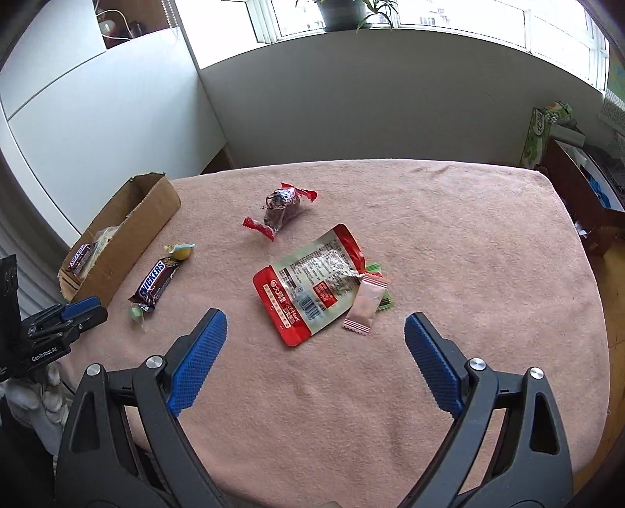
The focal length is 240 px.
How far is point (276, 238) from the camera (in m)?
0.26
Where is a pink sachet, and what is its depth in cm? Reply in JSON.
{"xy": [359, 320], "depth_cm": 18.3}
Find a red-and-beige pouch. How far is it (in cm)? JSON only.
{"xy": [311, 286], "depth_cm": 20.0}
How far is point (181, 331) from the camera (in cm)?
21.0
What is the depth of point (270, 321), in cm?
20.2
